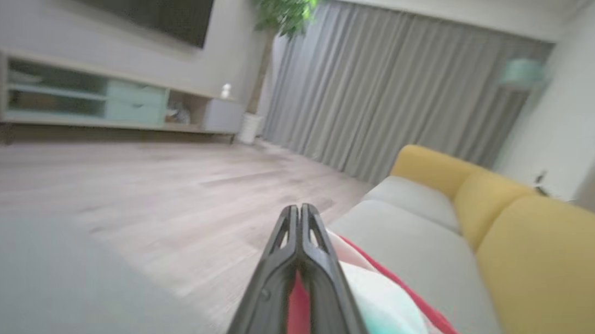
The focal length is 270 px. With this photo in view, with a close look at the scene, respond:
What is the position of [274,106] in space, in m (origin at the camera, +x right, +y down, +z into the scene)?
(-0.335, -0.869, 4.023)

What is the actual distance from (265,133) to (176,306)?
3806 mm

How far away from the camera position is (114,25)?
2.017 metres

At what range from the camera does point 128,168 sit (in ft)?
5.437

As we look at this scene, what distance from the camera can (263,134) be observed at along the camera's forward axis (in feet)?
13.558

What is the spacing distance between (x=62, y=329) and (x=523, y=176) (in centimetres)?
258.6

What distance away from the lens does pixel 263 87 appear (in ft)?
11.337

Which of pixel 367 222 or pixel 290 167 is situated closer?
pixel 367 222

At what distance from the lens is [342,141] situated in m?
3.644

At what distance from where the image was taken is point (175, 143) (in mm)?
2485

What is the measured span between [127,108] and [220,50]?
1331 mm

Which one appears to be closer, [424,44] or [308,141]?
[424,44]

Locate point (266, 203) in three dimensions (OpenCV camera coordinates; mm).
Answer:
(-210, 247, 1798)

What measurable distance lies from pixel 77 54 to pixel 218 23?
53.02 inches

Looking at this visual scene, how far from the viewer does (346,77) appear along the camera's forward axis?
3583 millimetres

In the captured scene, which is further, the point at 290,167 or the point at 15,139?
the point at 290,167

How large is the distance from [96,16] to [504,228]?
8.886ft

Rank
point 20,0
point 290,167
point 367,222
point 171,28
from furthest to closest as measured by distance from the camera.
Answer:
1. point 290,167
2. point 171,28
3. point 20,0
4. point 367,222

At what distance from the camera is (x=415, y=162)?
2.645 metres

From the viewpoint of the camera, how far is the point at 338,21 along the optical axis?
141.50 inches

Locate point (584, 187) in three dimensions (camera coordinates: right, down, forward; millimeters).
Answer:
(1341, 90, 1203)

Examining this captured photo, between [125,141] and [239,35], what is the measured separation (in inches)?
67.84

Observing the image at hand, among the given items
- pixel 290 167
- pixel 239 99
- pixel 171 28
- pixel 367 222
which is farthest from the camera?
pixel 239 99
